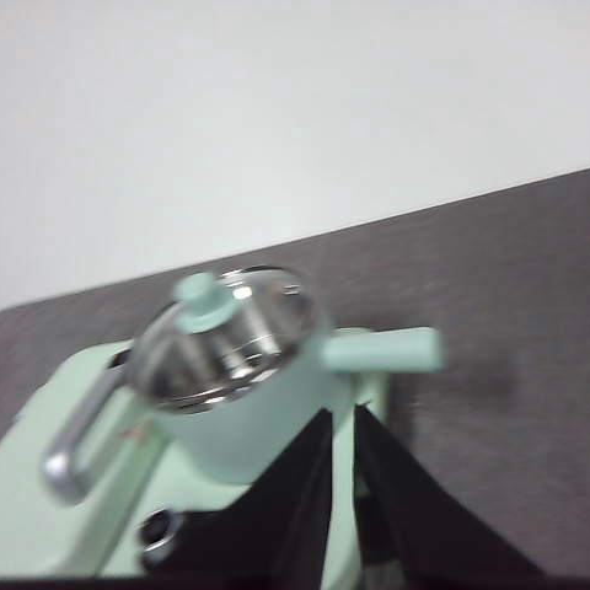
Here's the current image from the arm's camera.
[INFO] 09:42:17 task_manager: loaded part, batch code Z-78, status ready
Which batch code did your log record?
Z-78
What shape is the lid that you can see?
Round
Are my fingertips within 0.34 metres of the point at (245, 406)? Format: JSON
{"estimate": true}
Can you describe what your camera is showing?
My dark gripper fingers are in front of a pale green pot with a shiny lid, which sits on a pale green object on a dark grey surface with a white area behind it.
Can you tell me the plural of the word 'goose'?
Geese
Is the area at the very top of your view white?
Yes, it is.
